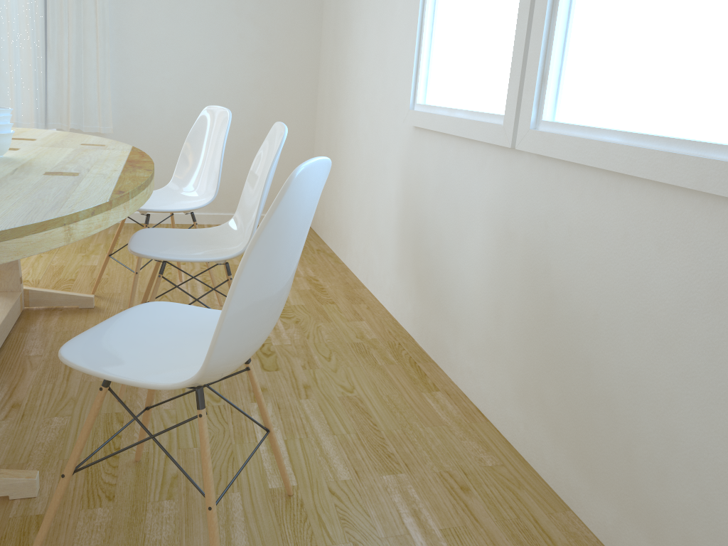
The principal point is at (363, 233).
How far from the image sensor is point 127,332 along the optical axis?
4.66ft

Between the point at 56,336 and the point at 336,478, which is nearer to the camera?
the point at 336,478

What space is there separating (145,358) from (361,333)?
1497 millimetres

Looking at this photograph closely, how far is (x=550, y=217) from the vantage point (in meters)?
1.77

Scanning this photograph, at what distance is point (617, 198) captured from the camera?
151 cm

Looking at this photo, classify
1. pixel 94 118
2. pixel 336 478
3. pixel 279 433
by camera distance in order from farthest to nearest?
pixel 94 118, pixel 279 433, pixel 336 478

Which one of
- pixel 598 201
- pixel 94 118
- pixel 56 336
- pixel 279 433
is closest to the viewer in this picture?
pixel 598 201

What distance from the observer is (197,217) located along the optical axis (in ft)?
14.6

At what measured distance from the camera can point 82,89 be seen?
3.97 metres

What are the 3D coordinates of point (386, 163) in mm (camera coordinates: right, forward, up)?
(110, 3086, 344)

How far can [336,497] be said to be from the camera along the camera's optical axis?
164cm

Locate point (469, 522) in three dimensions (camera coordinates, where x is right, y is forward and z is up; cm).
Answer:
(27, 158, -73)

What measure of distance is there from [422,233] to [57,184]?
1.45 metres

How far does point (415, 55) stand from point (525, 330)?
4.24 ft

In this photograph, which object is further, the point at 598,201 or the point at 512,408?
the point at 512,408

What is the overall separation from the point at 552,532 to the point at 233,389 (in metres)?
1.10

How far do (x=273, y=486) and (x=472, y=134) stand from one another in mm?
1258

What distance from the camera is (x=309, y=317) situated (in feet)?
9.42

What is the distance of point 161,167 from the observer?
14.1ft

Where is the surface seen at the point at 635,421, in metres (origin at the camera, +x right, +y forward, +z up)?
(0.62, 1.44, -0.43)

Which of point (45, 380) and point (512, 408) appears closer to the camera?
point (512, 408)

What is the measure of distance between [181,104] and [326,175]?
10.6 feet

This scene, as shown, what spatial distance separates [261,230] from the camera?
43.4 inches
